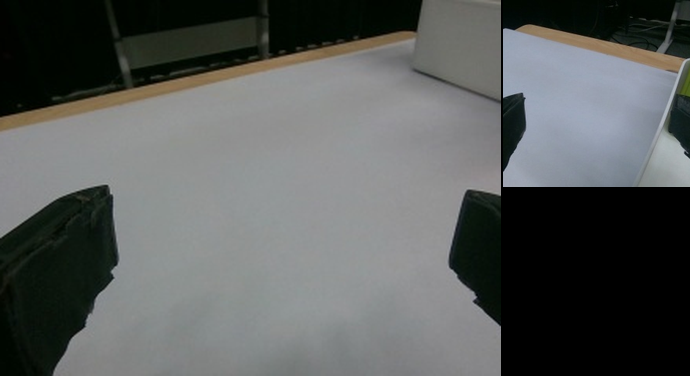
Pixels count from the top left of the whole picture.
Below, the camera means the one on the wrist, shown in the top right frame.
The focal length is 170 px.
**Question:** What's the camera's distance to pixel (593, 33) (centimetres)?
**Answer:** The depth is 162.8 cm.

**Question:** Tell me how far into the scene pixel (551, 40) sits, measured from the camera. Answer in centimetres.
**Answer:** Around 51.2 cm.

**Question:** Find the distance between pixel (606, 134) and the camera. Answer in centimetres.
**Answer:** I'd estimate 25.9 cm.

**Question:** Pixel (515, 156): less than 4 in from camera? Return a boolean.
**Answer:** False

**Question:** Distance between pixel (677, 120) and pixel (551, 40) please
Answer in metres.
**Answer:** Around 0.492 m, point to point.

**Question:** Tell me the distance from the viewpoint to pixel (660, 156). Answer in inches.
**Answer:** Somewhere near 9.0 in.

